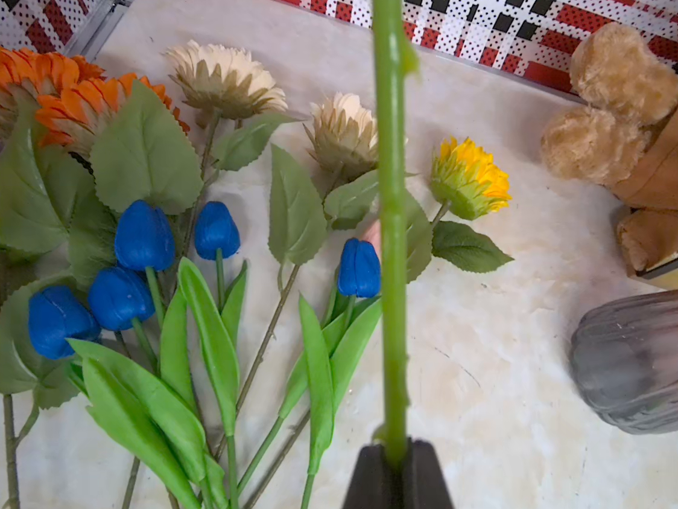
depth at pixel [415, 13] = 47.4 cm
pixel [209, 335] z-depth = 29.5 cm
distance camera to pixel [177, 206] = 33.6 cm
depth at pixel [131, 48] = 41.9 cm
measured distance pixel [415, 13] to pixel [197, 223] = 35.1 cm
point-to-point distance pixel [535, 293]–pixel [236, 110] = 31.4 cm
